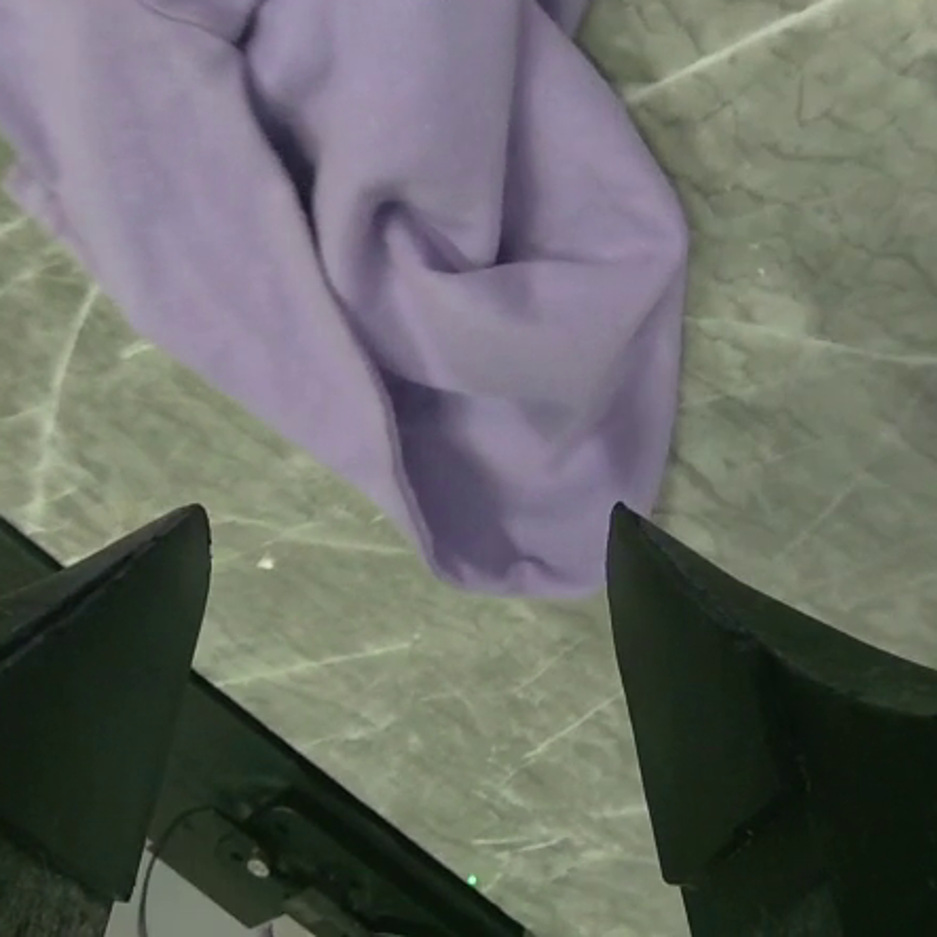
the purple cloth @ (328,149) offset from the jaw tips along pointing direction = 0.068 metres
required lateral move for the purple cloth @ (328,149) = left
